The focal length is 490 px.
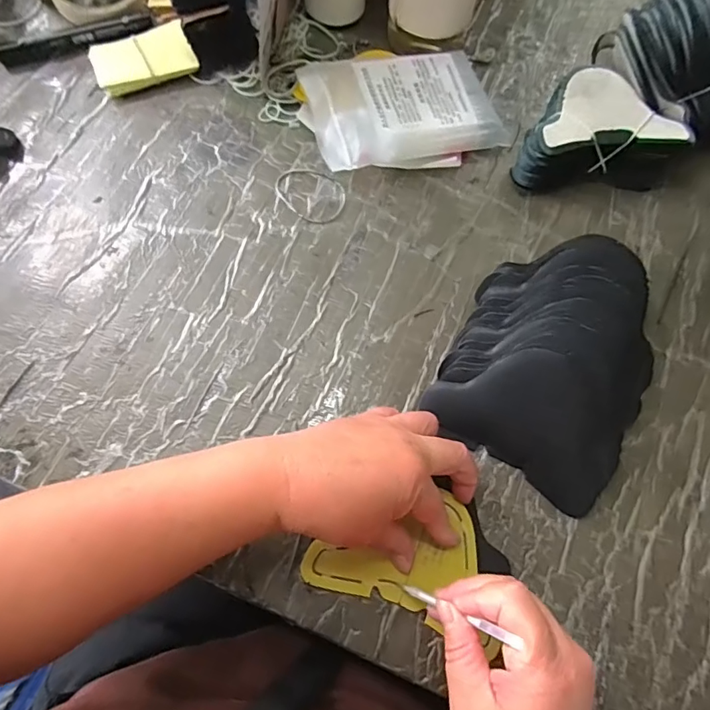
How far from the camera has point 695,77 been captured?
1.365 ft

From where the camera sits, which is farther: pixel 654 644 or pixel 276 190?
pixel 276 190

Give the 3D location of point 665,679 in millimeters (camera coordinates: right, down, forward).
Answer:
(205, 214, 320)

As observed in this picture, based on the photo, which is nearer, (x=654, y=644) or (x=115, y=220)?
(x=654, y=644)

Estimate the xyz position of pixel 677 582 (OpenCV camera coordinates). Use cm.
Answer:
(22.7, 16.1, 34.3)

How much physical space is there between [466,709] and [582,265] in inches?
11.75

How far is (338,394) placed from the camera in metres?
0.376

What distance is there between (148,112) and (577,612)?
54.6 centimetres

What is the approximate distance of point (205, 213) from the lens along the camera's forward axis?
0.423 meters

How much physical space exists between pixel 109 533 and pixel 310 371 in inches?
7.11

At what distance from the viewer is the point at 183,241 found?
0.413 meters

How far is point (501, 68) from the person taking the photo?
0.494 m

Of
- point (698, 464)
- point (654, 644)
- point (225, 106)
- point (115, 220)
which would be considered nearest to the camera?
point (654, 644)

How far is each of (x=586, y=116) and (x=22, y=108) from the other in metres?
0.510

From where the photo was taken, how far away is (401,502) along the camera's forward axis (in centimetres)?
28.4

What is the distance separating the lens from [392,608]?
327 mm

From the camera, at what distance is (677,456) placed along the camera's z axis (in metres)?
0.372

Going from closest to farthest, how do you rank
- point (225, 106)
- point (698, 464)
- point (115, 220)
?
point (698, 464) → point (115, 220) → point (225, 106)

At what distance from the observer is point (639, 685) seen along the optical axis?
0.318 meters

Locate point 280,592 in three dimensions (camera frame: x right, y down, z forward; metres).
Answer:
(-0.050, 0.160, 0.327)

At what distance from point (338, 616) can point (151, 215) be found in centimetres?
35.0

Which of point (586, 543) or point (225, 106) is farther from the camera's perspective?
point (225, 106)

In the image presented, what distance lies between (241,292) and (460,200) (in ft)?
0.697
